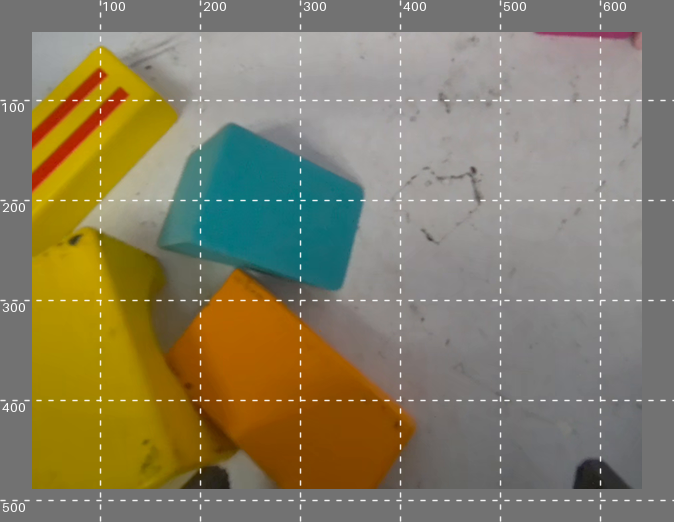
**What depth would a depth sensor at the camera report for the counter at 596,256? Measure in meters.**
0.121m

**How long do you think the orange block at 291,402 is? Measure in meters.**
0.057m

